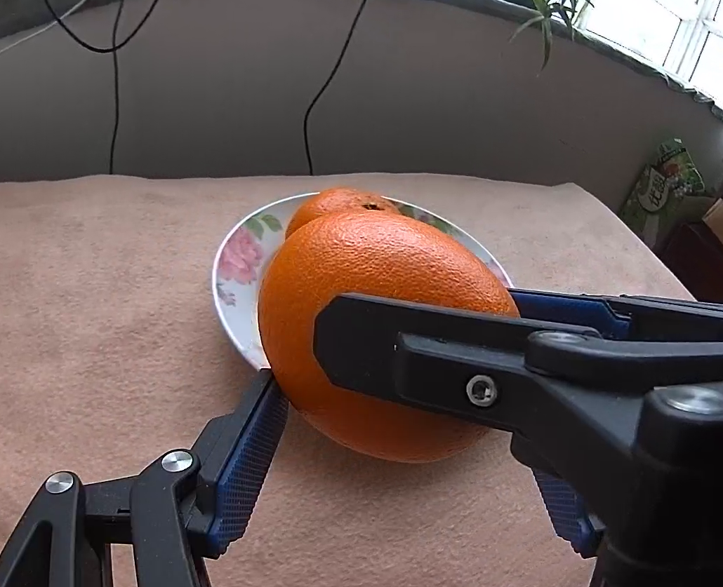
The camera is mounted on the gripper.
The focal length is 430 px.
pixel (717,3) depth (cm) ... 110.6
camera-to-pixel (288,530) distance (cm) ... 15.8
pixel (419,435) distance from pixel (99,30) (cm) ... 46.7
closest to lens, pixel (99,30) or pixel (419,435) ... pixel (419,435)
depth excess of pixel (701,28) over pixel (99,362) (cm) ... 102.4
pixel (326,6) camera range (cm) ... 38.1
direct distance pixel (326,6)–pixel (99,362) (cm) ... 39.6
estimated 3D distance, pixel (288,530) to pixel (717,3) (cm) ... 234.8
